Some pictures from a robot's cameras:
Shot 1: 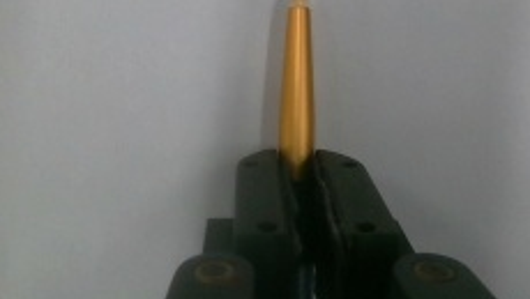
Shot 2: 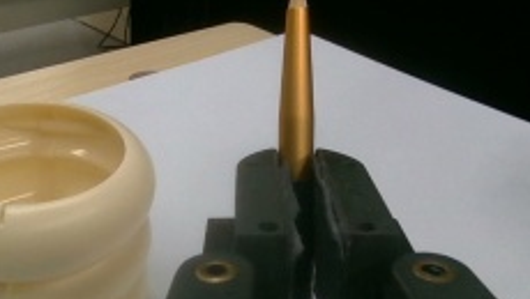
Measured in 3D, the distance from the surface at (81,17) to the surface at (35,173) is 1.884 metres.
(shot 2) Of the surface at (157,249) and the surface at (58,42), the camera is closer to the surface at (157,249).
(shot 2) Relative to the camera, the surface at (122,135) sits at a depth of 0.224 metres.
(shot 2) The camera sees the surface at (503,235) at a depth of 0.380 metres.
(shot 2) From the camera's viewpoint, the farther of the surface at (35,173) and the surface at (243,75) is the surface at (243,75).
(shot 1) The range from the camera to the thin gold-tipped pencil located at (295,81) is 0.106 metres.
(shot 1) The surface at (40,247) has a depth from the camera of 0.104 metres.
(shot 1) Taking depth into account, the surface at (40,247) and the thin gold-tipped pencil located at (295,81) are 0.065 metres apart.
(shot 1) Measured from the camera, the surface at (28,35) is 0.102 metres away.
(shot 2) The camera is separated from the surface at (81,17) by 1.948 metres.
